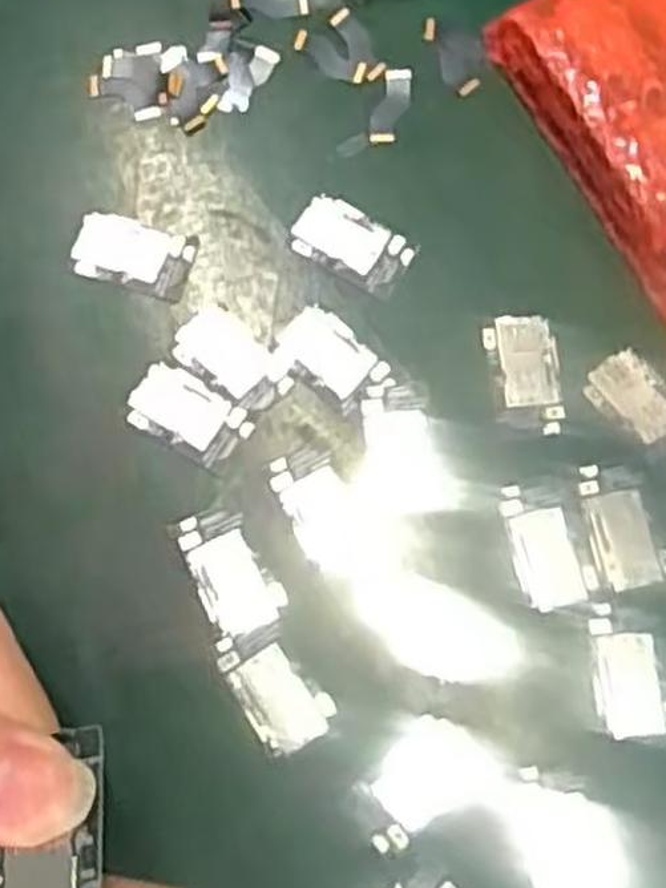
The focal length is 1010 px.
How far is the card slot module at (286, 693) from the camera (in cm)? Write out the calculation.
Opposite edges: (255, 651), (309, 745)
Actual size ≈ 3.2 cm
Size in the image = sqrt((309 - 255)^2 + (745 - 651)^2) = 108 px
Depth = focal length * actual size / size in the image = 1010 * 3.2 / 108 = 29.9 cm
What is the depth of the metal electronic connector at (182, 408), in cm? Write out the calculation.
Opposite edges: (136, 385), (238, 446)
Actual size ≈ 3.7 cm
Size in the image = sqrt((238 - 136)^2 + (446 - 385)^2) = 119 px
Depth = focal length * actual size / size in the image = 1010 * 3.7 / 119 = 31.4 cm
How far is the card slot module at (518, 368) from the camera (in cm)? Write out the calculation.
Opposite edges: (516, 315), (546, 435)
Actual size ≈ 3.9 cm
Size in the image = sqrt((546 - 516)^2 + (435 - 315)^2) = 124 px
Depth = focal length * actual size / size in the image = 1010 * 3.9 / 124 = 31.8 cm
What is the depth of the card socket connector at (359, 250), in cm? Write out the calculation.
Opposite edges: (299, 214), (400, 275)
Actual size ≈ 3.9 cm
Size in the image = sqrt((400 - 299)^2 + (275 - 214)^2) = 118 px
Depth = focal length * actual size / size in the image = 1010 * 3.9 / 118 = 33.4 cm
